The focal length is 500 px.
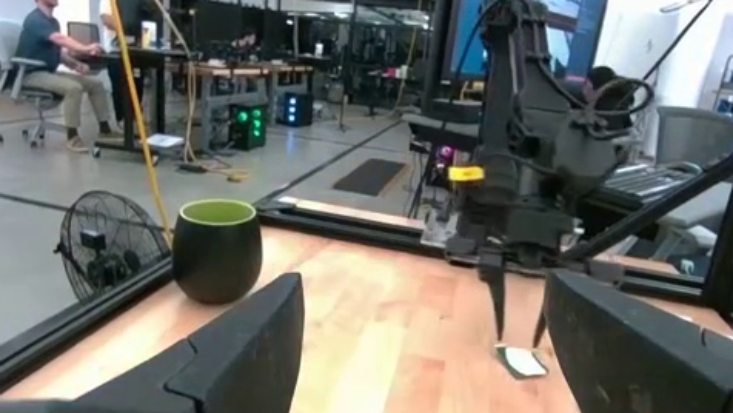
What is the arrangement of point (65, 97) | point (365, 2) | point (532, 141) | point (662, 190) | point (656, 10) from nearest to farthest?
1. point (532, 141)
2. point (662, 190)
3. point (65, 97)
4. point (656, 10)
5. point (365, 2)

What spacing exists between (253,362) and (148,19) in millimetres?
4824

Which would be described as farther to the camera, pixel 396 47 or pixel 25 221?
pixel 396 47

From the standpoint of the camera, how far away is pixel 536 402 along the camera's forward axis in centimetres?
47.5

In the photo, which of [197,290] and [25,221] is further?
[25,221]

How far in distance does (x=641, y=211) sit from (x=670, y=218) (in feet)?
0.792

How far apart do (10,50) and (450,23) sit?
5021 mm

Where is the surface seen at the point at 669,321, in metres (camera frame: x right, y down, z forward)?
(0.047, 0.018, 0.077)

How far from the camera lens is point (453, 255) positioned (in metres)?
0.551

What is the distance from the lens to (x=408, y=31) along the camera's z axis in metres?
5.983

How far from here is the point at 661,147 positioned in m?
1.806

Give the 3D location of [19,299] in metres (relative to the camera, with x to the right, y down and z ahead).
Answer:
(-1.477, 0.396, 2.130)

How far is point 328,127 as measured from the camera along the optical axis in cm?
643.4

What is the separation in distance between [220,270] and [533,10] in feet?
1.677

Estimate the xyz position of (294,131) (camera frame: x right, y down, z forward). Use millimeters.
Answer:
(-898, -938, 6273)

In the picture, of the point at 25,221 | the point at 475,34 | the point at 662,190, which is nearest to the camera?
the point at 662,190

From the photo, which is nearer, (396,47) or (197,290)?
(197,290)

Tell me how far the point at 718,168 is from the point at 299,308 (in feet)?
2.516

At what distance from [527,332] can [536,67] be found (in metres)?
0.325

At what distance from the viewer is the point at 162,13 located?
4.194m

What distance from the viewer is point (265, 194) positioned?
3864 mm

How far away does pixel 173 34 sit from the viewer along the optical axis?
4551mm

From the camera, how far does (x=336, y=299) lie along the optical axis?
63.4cm
